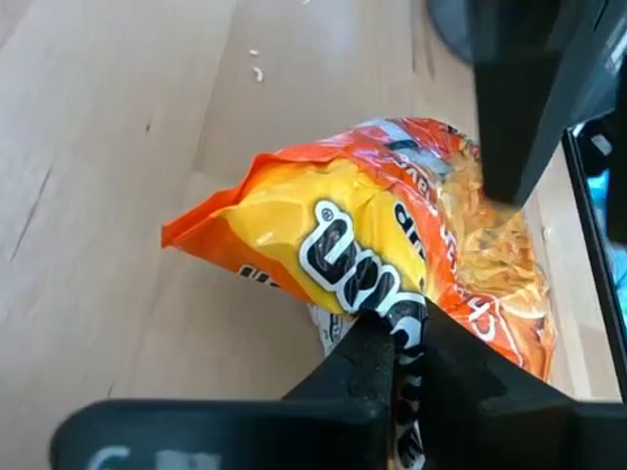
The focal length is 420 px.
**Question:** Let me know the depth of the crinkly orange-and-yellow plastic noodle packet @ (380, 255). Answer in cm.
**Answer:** I'd estimate 9.1 cm.

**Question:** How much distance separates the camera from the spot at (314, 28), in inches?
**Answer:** It's about 6.5 in away.

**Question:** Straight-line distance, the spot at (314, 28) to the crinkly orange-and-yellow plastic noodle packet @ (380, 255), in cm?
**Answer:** Roughly 11.2 cm.

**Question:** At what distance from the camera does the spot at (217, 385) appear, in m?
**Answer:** 0.102 m or so.

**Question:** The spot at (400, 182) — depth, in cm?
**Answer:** Its depth is about 10.6 cm.

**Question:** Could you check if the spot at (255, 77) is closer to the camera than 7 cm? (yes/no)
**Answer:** No.

